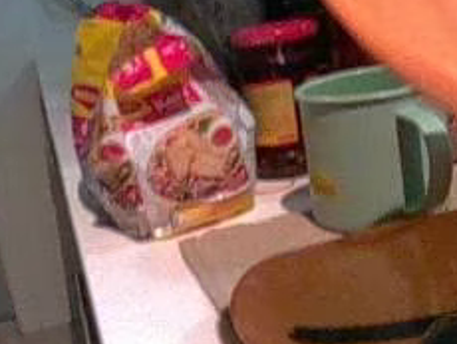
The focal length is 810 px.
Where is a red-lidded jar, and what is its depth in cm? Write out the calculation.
Location: (277, 54)
Edge pixels: (274, 23), (303, 170)
Size in the image = √((303 - 274)² + (170 - 23)²) = 150 px
Actual size ≈ 10.4 cm
Depth = focal length · actual size / size in the image = 810 · 10.4 / 150 = 56.2 cm
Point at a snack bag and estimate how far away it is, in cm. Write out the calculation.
Location: (163, 130)
Edge pixels: (157, 13), (167, 235)
Size in the image = √((167 - 157)² + (235 - 13)²) = 222 px
Actual size ≈ 14.2 cm
Depth = focal length · actual size / size in the image = 810 · 14.2 / 222 = 51.8 cm
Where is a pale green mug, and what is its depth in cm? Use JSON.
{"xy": [378, 148], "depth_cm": 42.9}
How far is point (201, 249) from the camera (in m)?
0.476
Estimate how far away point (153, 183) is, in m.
0.508
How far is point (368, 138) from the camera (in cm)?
42.9
